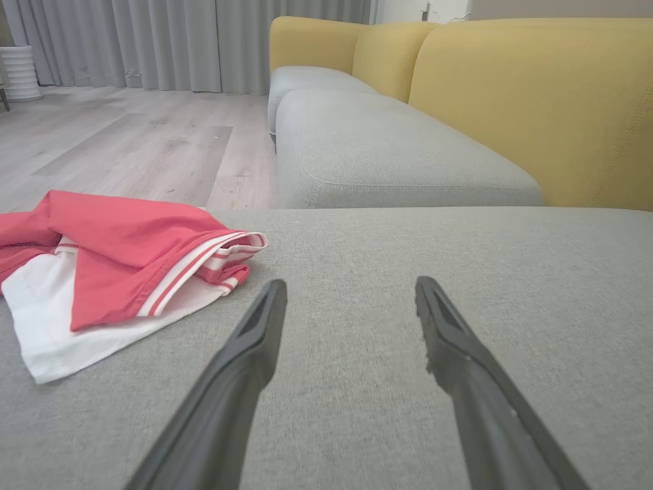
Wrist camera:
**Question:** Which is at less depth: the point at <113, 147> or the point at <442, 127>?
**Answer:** the point at <442, 127>

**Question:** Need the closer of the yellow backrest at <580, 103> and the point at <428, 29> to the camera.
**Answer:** the yellow backrest at <580, 103>

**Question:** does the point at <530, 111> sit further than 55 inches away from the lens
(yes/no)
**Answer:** no

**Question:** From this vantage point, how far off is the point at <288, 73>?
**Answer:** approx. 84.7 inches

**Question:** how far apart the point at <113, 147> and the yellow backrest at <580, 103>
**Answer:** approx. 78.0 inches

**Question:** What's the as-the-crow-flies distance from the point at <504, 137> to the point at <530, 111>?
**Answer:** approx. 4.1 inches

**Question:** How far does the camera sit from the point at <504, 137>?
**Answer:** approx. 36.0 inches

